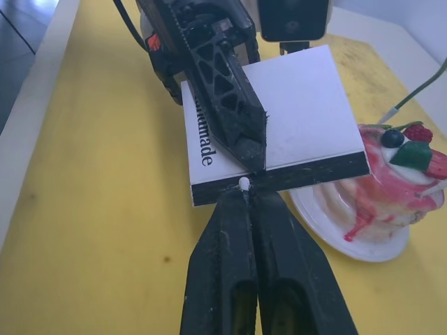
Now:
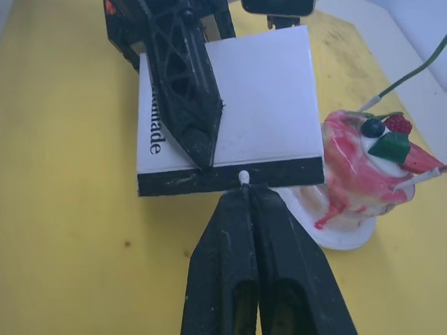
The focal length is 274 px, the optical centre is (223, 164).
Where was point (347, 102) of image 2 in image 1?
[368, 118]
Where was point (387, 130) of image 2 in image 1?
[406, 140]
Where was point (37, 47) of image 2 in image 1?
[83, 91]
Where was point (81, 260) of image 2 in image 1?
[126, 275]
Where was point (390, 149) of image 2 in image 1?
[411, 157]
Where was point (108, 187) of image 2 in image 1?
[147, 208]
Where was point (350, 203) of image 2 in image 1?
[377, 213]
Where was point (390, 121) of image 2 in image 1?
[409, 130]
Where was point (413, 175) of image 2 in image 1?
[439, 181]
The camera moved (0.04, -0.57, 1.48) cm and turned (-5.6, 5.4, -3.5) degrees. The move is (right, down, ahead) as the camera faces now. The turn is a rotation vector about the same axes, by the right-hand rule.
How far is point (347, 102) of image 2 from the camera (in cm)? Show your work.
Match in image 1: (368, 118)
Lens distortion: small
With the camera's turn undone = (368, 118) rotated by (5.6, -5.4, 3.5) degrees = (342, 101)
Shift in x = 342 − 347 = -5 px, too small to triangulate
Depth ≈ 35.7 cm
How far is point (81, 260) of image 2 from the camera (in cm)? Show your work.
Match in image 1: (126, 275)
Lens distortion: small
With the camera's turn undone = (126, 275) rotated by (5.6, -5.4, 3.5) degrees = (94, 242)
Shift in y = 242 − 260 = -18 px
Pixels from centre = 242 − 164 = 78 px
Depth = (focal length × move down − pixels from centre × move ahead) / shift = (274 × (-0.57) − 78 × 1.48) / (-18) = (-156.18 − 115.44) / (-18) = -271.62 / (-18) = 15.1 cm
